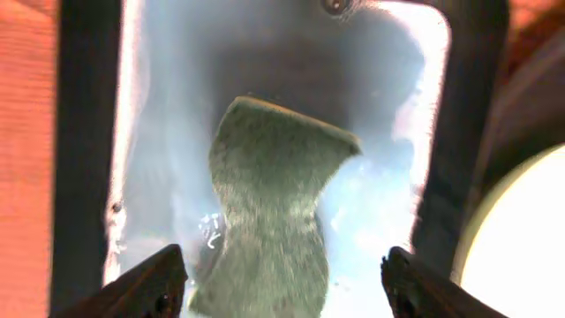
- Which way, up or down in the wrist camera picture, should the jaws move so they point straight at the sponge @ 279,153?
= up
- how far ahead of the gripper tips is the sponge @ 279,153 along its axis
Answer in cm.
= 5.2
